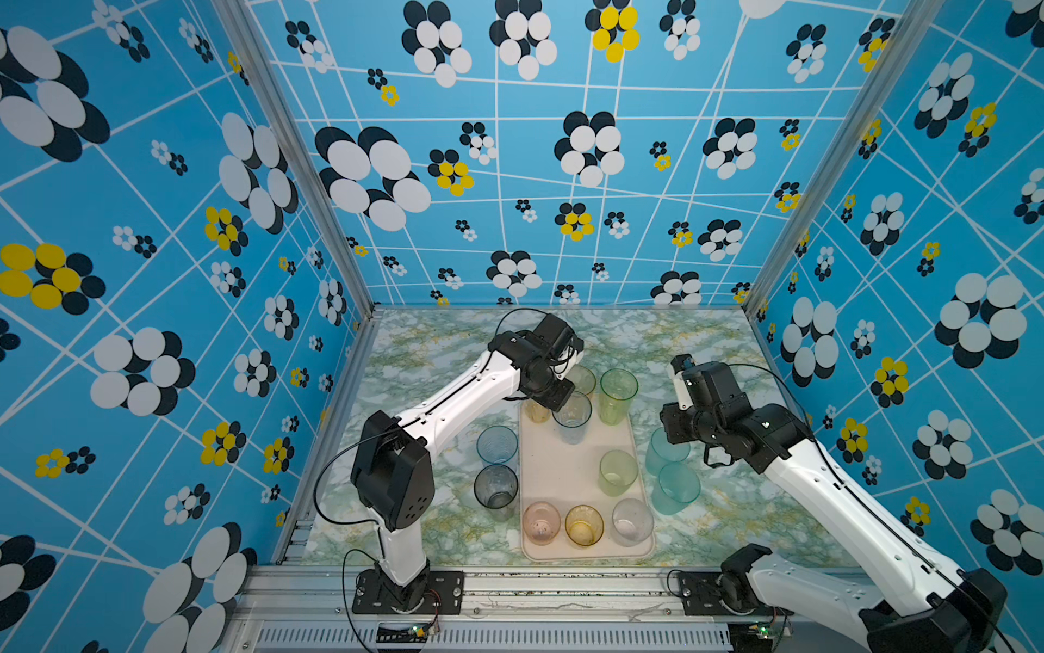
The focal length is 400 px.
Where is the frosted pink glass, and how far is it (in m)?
(541, 521), 0.831 m
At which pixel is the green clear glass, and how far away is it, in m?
(628, 385), 0.907 m
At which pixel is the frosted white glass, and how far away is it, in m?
(632, 523), 0.824 m
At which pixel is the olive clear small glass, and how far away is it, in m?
(584, 526), 0.826 m
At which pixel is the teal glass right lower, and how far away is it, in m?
(673, 491), 0.866 m
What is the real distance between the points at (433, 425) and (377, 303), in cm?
89.4
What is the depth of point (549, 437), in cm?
95.3
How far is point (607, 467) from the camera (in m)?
0.825
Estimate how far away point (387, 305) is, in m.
1.261
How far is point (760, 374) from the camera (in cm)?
107.0
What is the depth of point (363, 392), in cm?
104.8
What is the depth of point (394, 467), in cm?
46.0
